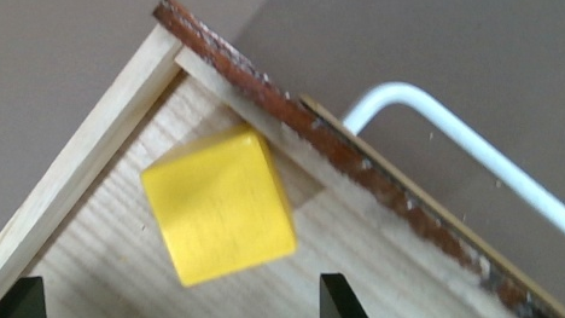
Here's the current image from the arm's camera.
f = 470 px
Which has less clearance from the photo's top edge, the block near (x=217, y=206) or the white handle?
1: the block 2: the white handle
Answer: 2
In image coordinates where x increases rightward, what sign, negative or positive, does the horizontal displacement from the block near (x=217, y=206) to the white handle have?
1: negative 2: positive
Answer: 2
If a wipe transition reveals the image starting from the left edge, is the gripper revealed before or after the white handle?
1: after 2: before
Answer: 2
